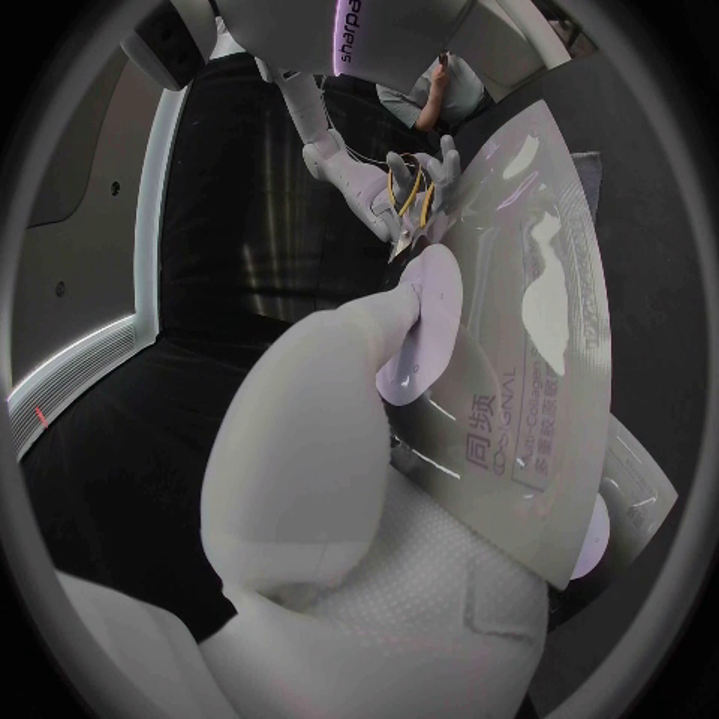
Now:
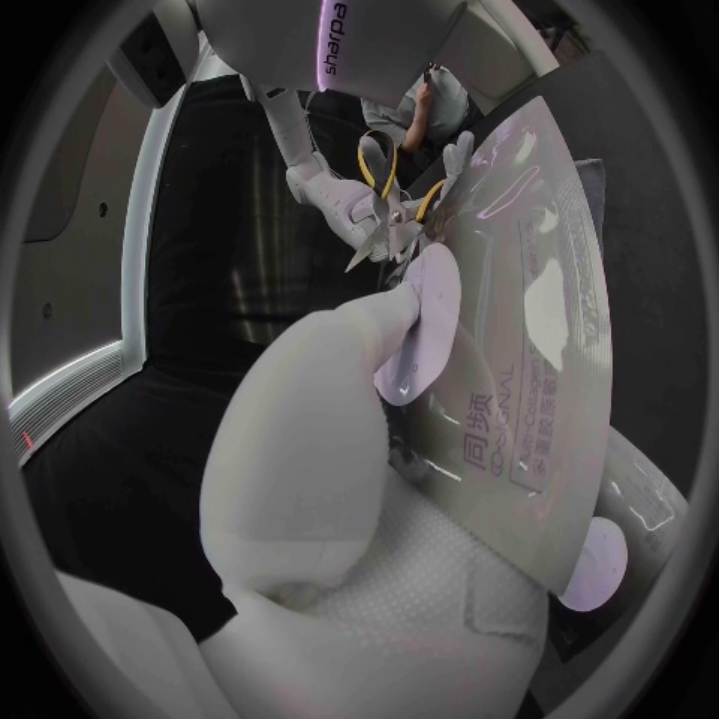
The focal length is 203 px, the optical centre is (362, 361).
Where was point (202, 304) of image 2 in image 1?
[214, 279]
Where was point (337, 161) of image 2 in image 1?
[351, 136]
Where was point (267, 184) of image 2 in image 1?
[279, 161]
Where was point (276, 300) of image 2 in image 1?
[287, 275]
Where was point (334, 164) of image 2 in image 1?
[349, 139]
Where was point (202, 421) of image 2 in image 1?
[214, 391]
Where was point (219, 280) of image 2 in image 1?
[230, 255]
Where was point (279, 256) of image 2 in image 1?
[290, 232]
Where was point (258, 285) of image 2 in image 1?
[269, 260]
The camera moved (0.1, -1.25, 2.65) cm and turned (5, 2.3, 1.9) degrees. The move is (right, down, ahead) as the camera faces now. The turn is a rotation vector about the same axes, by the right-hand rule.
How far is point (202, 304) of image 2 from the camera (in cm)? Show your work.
In image 1: (214, 279)
Lens distortion: too large to triangulate
Estimated depth ≈ 114.6 cm
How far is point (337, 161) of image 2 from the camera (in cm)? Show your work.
In image 1: (351, 136)
Lens distortion: too large to triangulate
Estimated depth ≈ 101.3 cm
